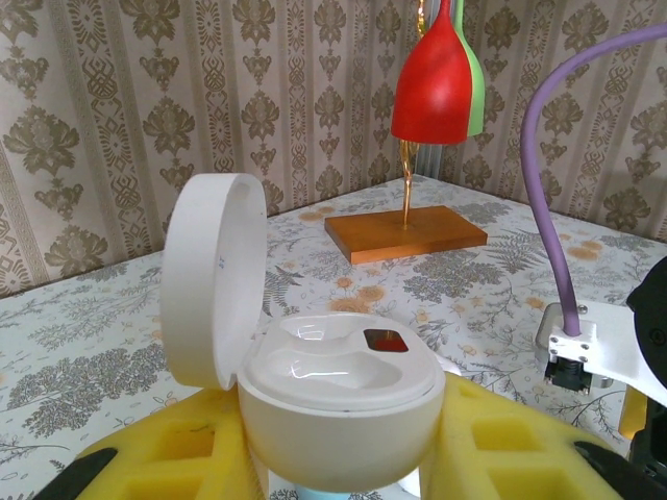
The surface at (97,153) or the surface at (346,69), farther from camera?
the surface at (346,69)
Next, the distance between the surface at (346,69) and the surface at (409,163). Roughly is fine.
24 centimetres
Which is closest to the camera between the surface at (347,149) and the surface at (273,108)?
the surface at (273,108)
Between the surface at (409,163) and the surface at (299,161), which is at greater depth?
the surface at (299,161)
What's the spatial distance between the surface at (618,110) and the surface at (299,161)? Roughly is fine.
53 centimetres
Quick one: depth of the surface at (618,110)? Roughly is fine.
65 centimetres
